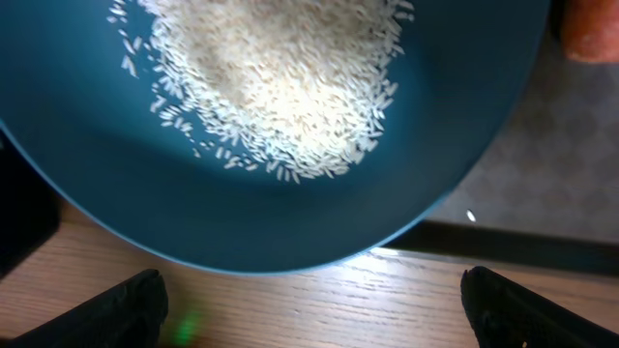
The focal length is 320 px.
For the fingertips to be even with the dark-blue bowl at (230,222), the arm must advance 6 cm.
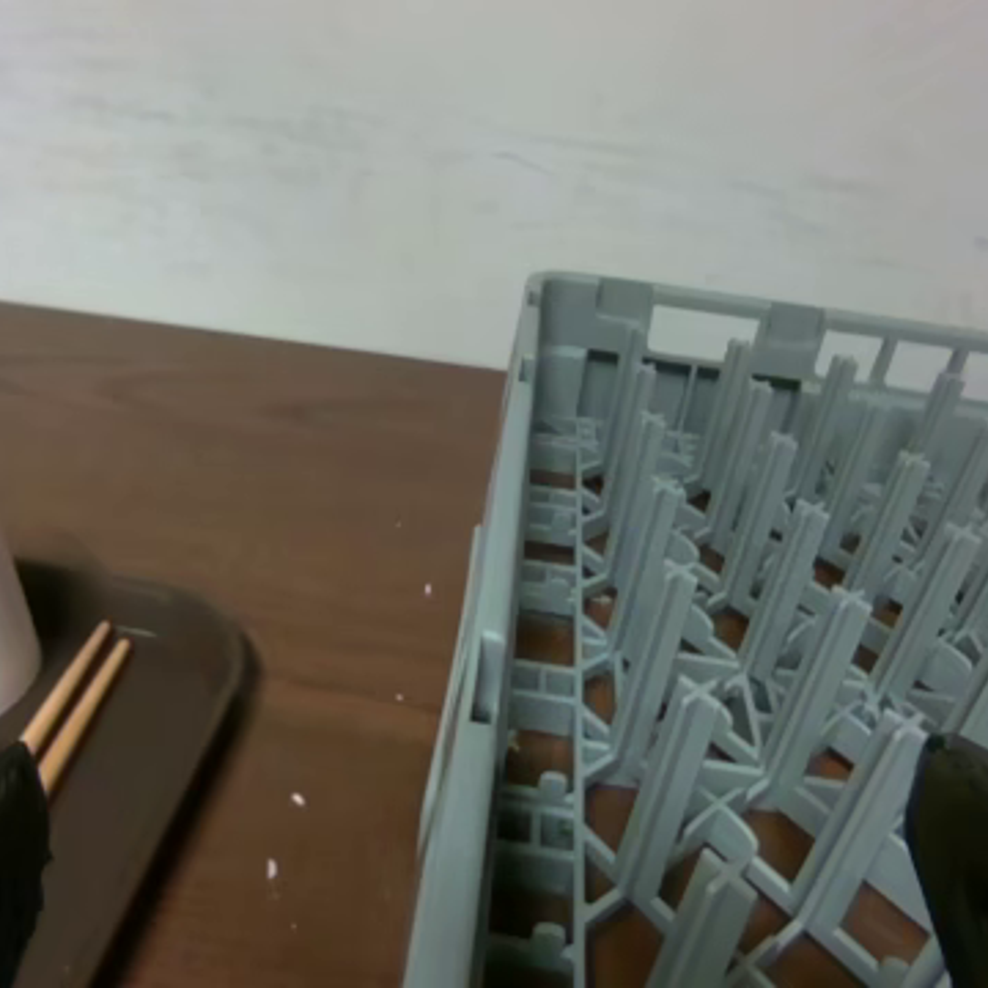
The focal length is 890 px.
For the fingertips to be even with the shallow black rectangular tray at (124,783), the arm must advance 15 cm.
